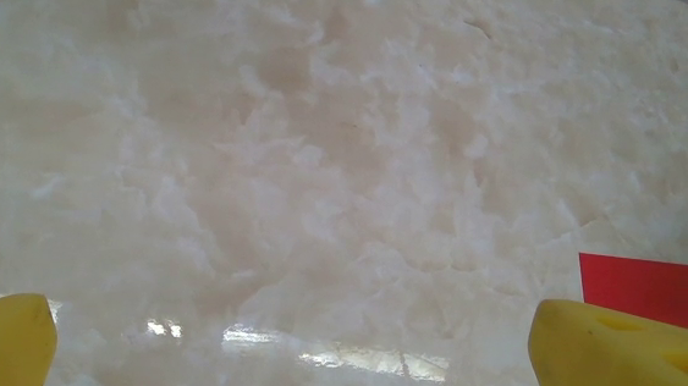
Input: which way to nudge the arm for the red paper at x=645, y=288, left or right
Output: right
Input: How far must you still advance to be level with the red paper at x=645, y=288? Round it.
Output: approximately 22 cm
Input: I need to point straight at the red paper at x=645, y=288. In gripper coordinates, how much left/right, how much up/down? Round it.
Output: right by 27 cm, down by 19 cm
